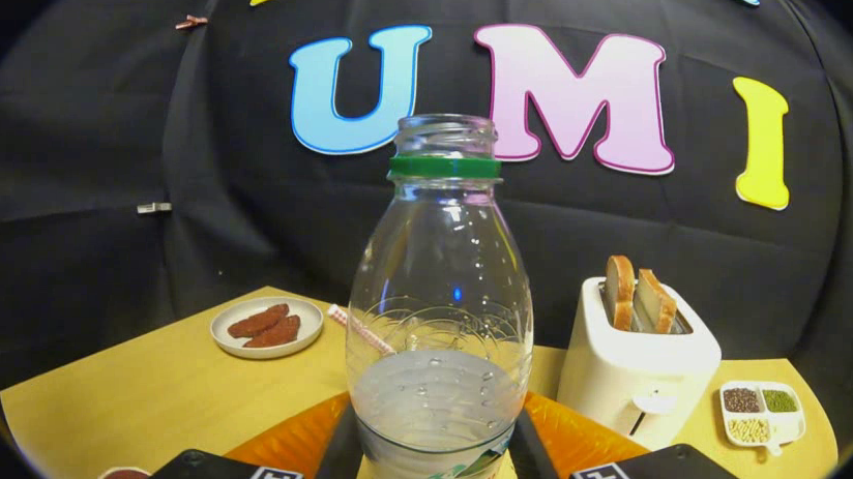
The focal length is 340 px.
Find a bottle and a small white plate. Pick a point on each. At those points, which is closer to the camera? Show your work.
Bottle: at (440, 317), depth ≈ 9.0 cm
Small white plate: at (301, 308), depth ≈ 58.9 cm
Comparison: 9.0 < 58.9
Closer to the camera: bottle
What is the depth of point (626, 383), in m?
0.213
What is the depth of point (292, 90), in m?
0.634
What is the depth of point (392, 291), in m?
0.093
